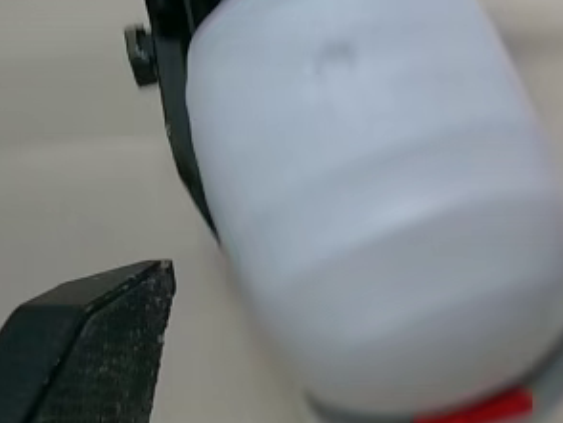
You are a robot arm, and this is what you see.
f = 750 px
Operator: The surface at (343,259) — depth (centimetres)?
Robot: around 10.2 centimetres
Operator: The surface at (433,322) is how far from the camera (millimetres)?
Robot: around 100 millimetres
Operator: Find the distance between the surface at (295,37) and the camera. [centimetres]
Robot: around 11.7 centimetres
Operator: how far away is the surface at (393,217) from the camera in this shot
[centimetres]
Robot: around 10.0 centimetres
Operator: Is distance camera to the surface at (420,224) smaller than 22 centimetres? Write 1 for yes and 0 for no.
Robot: 1
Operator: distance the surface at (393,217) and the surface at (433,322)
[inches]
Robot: around 0.6 inches
